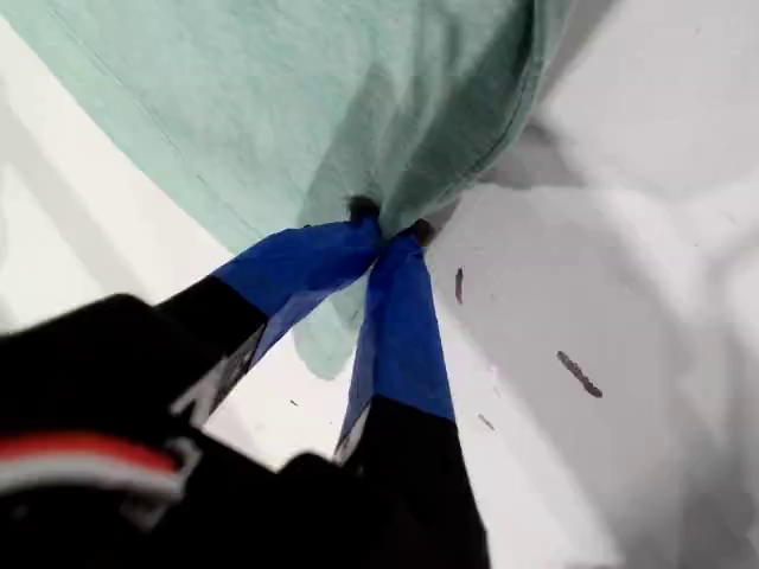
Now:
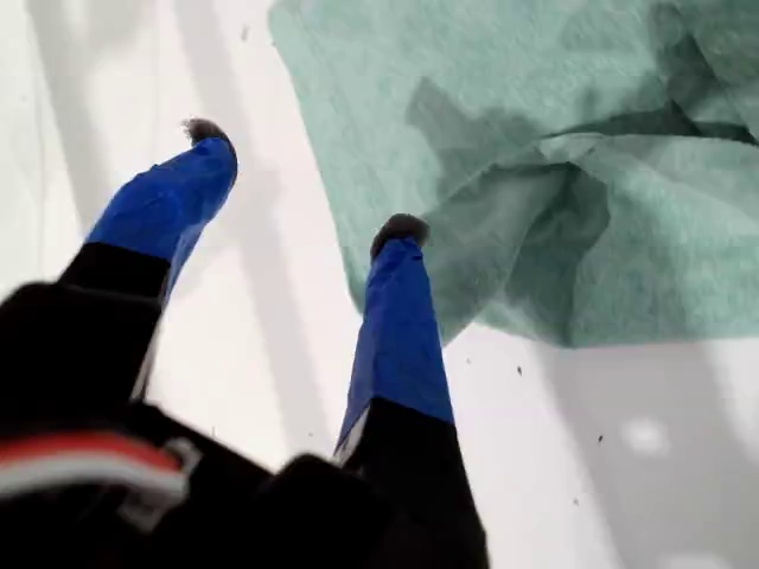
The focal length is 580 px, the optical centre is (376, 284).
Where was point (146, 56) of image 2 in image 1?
out of view
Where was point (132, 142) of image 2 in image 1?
out of view
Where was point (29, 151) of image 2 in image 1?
out of view
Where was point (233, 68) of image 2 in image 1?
out of view
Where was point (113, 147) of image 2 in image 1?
out of view
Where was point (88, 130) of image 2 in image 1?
out of view
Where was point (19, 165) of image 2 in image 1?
out of view
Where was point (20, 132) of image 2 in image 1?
out of view
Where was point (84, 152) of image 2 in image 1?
out of view
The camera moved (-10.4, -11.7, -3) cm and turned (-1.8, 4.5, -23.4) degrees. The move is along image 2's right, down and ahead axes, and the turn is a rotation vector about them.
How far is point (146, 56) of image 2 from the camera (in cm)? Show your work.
In image 1: out of view, so can't triangulate
Depth by eye ≈ 35.3 cm
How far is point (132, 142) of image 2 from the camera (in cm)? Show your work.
In image 1: out of view, so can't triangulate
Depth by eye ≈ 37.6 cm
